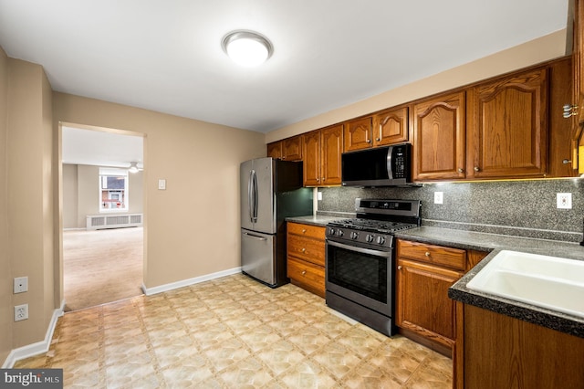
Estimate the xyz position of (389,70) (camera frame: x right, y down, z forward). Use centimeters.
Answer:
(83, -106, 213)

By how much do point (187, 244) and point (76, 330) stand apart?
1.36 m

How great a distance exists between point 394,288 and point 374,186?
1.10 metres

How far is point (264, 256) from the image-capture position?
337 cm

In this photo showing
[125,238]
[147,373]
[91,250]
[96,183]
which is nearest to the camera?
[147,373]

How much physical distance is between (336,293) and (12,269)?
2.75m

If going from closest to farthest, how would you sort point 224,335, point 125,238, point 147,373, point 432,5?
point 432,5
point 147,373
point 224,335
point 125,238

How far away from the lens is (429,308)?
75.8 inches

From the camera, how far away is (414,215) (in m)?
2.53

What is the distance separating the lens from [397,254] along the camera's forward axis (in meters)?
2.12

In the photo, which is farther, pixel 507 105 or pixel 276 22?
pixel 507 105

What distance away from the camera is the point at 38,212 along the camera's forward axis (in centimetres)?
202

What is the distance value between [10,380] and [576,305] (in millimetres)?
3139

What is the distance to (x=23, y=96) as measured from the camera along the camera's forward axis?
6.40ft

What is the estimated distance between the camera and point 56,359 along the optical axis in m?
1.88

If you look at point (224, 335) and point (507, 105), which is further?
point (224, 335)

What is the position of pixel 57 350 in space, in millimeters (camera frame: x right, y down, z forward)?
(-1889, 1251, 1993)

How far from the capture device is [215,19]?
1.49 meters

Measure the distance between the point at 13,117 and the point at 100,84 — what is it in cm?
73

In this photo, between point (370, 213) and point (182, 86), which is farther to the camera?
point (370, 213)

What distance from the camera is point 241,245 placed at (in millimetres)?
3904

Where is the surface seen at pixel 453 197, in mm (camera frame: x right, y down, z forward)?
(1508, 30, 2322)

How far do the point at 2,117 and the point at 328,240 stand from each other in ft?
9.35
